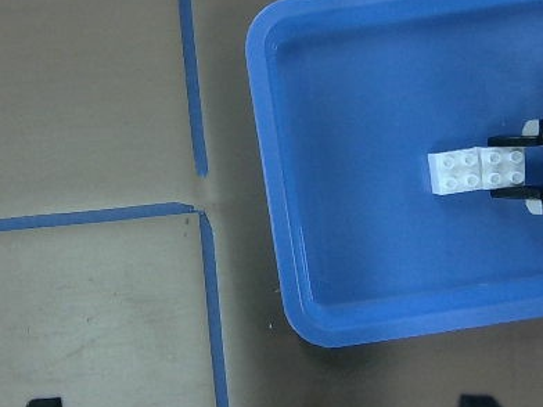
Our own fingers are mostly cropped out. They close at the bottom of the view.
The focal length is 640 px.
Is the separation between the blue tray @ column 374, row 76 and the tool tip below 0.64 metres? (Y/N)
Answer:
Y
